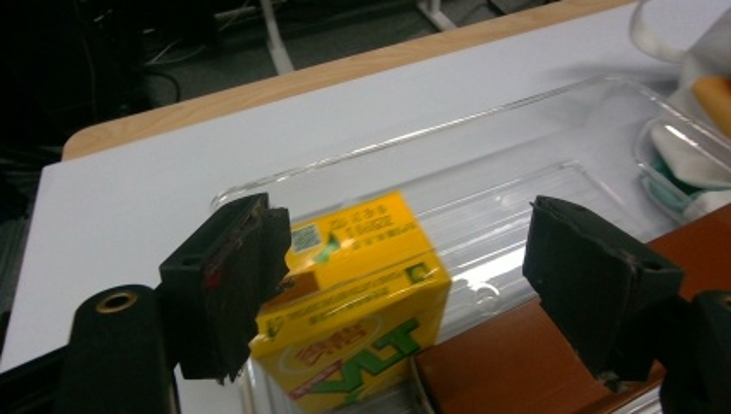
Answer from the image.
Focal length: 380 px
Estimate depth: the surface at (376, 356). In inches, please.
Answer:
5.6
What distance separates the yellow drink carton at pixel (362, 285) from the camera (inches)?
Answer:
4.5
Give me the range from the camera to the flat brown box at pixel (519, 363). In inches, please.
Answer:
5.8
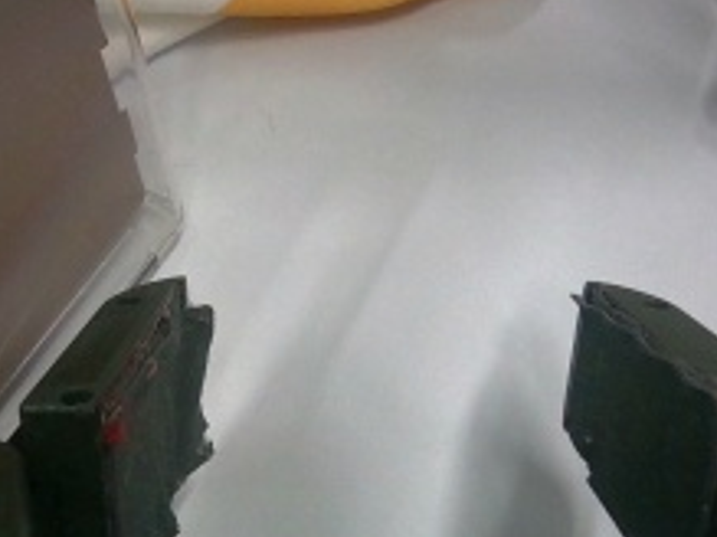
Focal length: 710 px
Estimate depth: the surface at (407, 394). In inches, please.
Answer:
4.7
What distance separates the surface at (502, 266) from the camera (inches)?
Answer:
5.4
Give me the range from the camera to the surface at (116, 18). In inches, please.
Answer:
4.3
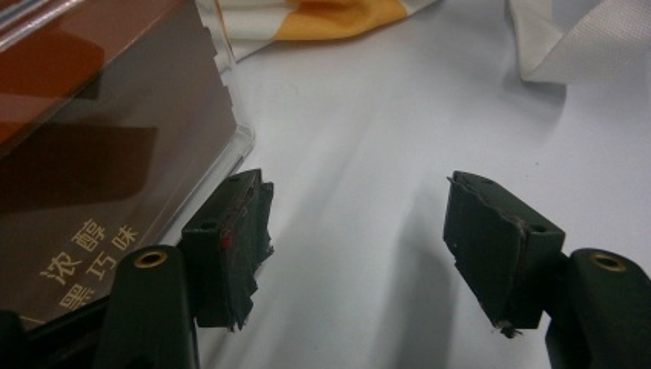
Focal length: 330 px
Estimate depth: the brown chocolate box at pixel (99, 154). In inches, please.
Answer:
3.1
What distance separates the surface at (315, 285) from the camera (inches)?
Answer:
4.2
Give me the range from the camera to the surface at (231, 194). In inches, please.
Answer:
3.1
